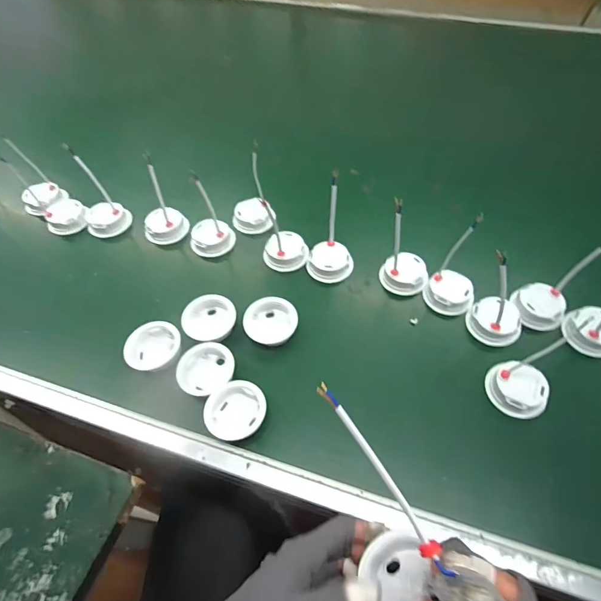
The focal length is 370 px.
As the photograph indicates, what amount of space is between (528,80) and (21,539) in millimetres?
1651

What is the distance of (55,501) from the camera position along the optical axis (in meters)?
0.433

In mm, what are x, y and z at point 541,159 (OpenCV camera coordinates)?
(778, -445, 1181)

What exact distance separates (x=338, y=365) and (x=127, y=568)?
46.5 cm

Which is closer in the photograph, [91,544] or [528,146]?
[91,544]

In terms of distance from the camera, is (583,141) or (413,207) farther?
(413,207)

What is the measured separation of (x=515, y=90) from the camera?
125.8 cm

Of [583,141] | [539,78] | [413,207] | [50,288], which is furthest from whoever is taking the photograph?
[413,207]

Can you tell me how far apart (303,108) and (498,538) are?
195.7 centimetres

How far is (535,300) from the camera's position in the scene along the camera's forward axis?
1.651 ft

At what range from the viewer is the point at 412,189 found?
1.631 metres

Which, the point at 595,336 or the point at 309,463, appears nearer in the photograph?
the point at 595,336

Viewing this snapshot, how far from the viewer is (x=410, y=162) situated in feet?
5.395

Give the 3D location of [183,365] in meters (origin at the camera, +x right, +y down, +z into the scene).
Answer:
(-0.150, 0.087, 0.488)

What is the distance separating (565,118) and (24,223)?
1426 millimetres

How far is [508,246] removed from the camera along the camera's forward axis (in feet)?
4.043

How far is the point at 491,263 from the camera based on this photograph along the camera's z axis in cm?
129.8

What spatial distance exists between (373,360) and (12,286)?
672 mm

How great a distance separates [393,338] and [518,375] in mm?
191

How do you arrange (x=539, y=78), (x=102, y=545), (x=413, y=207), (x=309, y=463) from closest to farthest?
1. (x=102, y=545)
2. (x=309, y=463)
3. (x=539, y=78)
4. (x=413, y=207)

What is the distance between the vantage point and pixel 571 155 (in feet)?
3.579

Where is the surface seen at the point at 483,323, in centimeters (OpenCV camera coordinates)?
(25.2, 3.3, 49.1)

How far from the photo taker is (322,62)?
1835 mm
